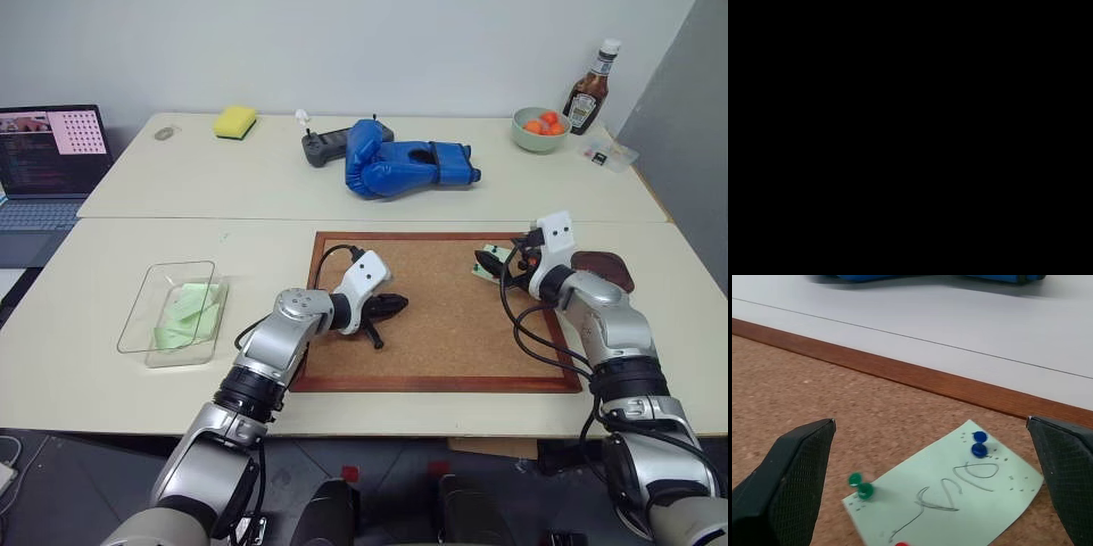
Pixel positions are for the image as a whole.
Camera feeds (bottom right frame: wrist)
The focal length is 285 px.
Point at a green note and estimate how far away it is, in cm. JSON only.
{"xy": [964, 495], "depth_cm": 12.4}
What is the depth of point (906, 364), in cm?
18.5
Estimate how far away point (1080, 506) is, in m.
0.072
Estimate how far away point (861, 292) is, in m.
0.285
